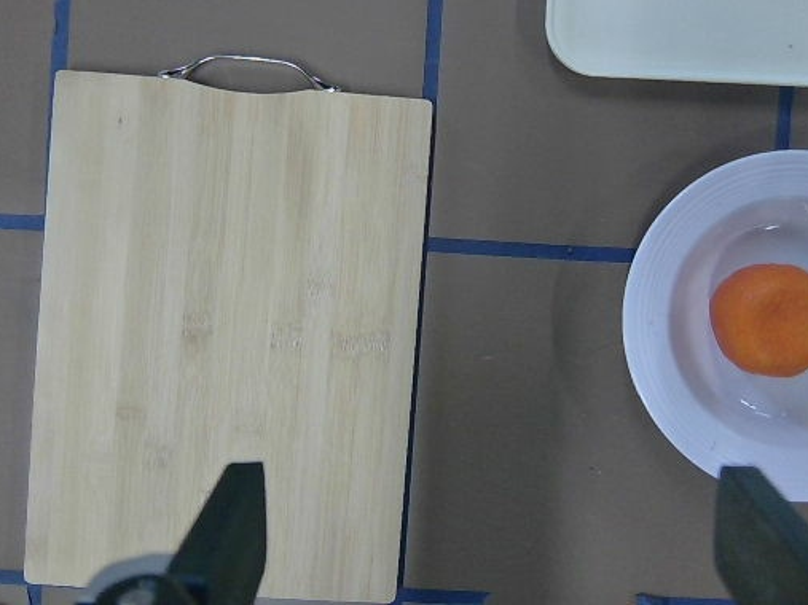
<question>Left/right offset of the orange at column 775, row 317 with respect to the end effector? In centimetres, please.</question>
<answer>20.4 cm to the right</answer>
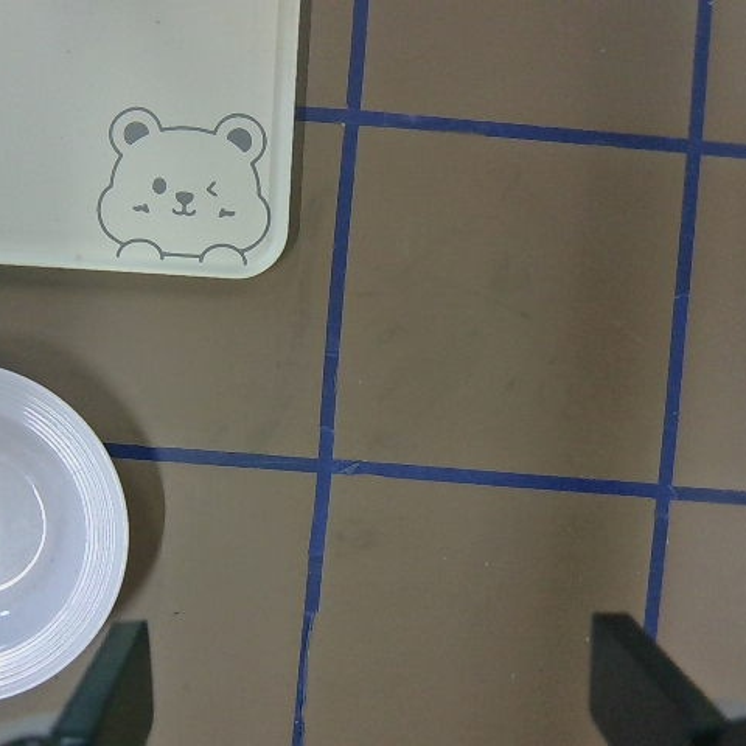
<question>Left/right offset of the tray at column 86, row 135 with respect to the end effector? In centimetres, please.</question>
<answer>16.7 cm to the left</answer>
